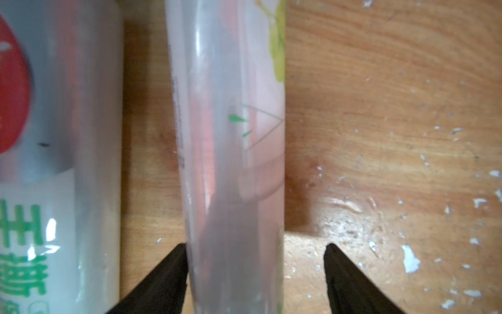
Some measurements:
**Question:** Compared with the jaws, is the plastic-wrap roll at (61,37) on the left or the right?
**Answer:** Left.

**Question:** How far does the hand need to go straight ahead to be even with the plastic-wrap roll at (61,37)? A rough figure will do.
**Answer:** 2 cm.

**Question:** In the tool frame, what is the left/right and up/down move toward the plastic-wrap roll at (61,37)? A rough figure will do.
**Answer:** Left by 8 cm, up by 9 cm.

